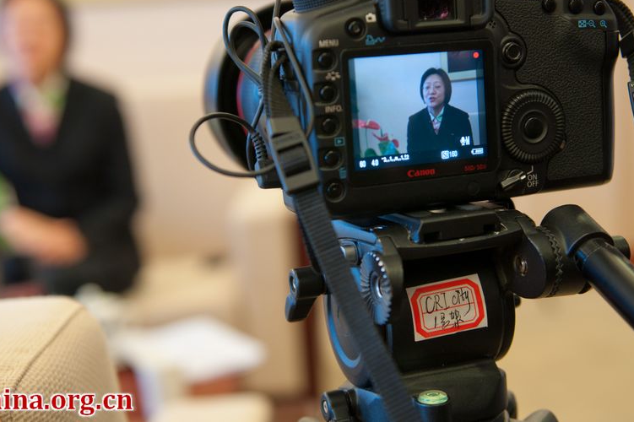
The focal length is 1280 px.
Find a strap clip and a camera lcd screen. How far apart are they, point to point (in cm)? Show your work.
Strap clip: pixel (292, 154), depth: about 55.2 cm
Camera lcd screen: pixel (419, 113), depth: about 59.1 cm
Difference across the image: about 6.1 cm
Depth difference = 59.1 - 55.2 = 3.9 cm
Distance = sqrt(difference across the image^2 + depth difference^2) = sqrt(6.1^2 + 3.9^2) = 7.2 cm
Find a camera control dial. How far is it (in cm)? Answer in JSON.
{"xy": [533, 126], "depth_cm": 61.6}
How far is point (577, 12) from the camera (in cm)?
63.0
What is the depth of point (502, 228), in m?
0.597
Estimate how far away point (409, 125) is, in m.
0.590
